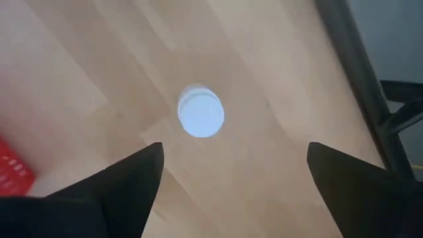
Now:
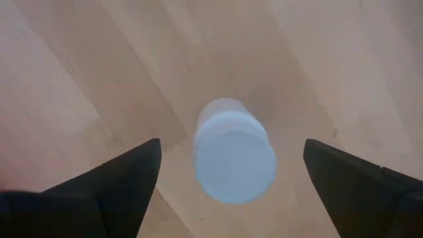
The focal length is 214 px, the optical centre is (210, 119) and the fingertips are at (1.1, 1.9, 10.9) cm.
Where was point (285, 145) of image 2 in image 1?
[235, 112]
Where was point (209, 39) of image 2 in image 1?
[182, 43]
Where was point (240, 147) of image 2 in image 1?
[206, 106]
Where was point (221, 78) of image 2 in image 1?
[191, 70]
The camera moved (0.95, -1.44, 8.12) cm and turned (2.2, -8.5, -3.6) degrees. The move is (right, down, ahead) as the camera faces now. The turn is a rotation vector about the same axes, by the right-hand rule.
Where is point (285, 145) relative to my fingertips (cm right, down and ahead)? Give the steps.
Same point in image 1: (235, 112)
Lens distortion: small
Without the rotation = (235, 112) rotated by (-2.2, 8.5, 3.6) degrees = (268, 123)
Disparity in y = 123 − 145 = -22 px
Pixels from centre = 123 − 119 = 4 px
Depth = (focal length × move down − pixels from centre × move ahead) / disparity = (214 × (-1.44) − 4 × 8.12) / (-22) = (-308.16 − 32.48) / (-22) = -340.64 / (-22) = 15.5 cm
Right of the camera = (x − centre x) × depth / focal length = (285 − 210) × 15.5 / 214 = 5.4 cm
Down from the camera = (y − centre y) × depth / focal length = (145 − 119) × 15.5 / 214 = 1.9 cm
From the fingertips = (right, down, depth) − fingertips = (5.4, 1.9, 15.5) − (1.1, 1.9, 10.9) = (4.3, 0.0, 4.6) cm
Would closing now pinch that exact spot? no
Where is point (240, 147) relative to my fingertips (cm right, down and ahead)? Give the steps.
Same point in image 1: (206, 106)
Lens distortion: small
Without the rotation = (206, 106) rotated by (-2.2, 8.5, 3.6) degrees = (238, 115)
Disparity in y = 115 − 147 = -32 px
Pixels from centre = 115 − 119 = -4 px
Depth = (focal length × move down − pixels from centre × move ahead) / disparity = (214 × (-1.44) − (-4) × 8.12) / (-32) = (-308.16 − (-32.48)) / (-32) = -275.68 / (-32) = 8.6 cm
Right of the camera = (x − centre x) × depth / focal length = (240 − 210) × 8.6 / 214 = 1.2 cm
Down from the camera = (y − centre y) × depth / focal length = (147 − 119) × 8.6 / 214 = 1.1 cm
From the fingertips = (right, down, depth) − fingertips = (1.2, 1.1, 8.6) − (1.1, 1.9, 10.9) = (0.1, -0.8, -2.3) cm
Would closing now pinch that exact spot? maybe
